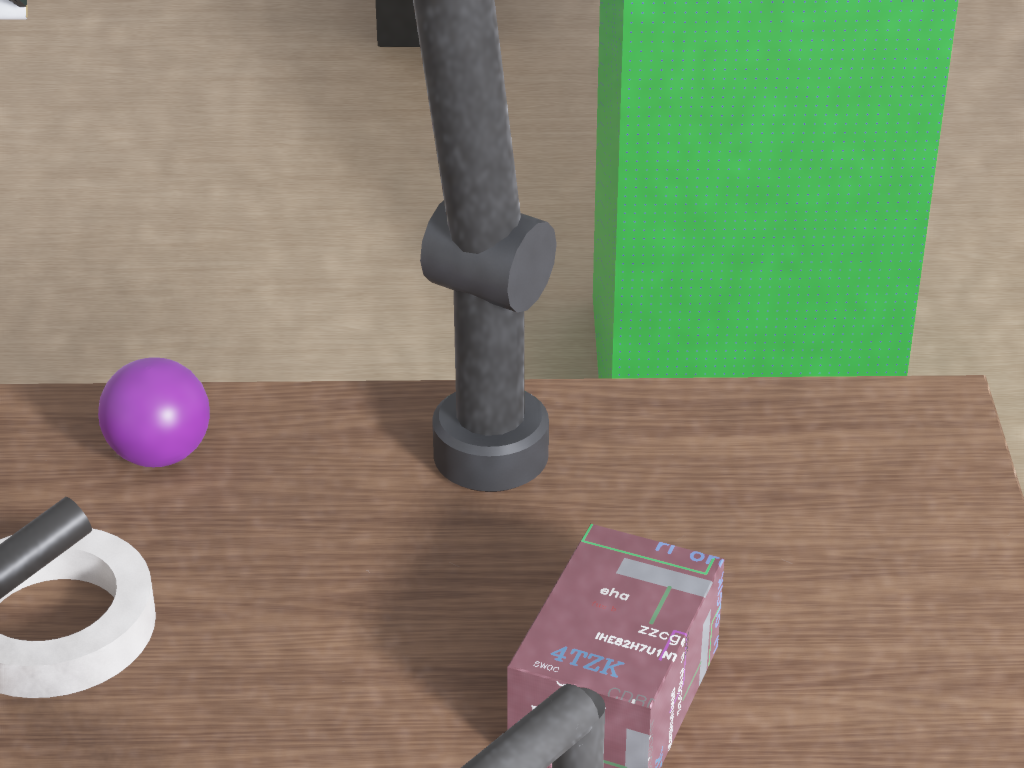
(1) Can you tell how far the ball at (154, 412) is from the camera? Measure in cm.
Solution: 126.0 cm
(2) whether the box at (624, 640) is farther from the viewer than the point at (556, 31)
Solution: no
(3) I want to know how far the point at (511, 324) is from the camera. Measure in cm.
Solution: 122.8 cm
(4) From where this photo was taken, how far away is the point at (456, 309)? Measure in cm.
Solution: 123.2 cm
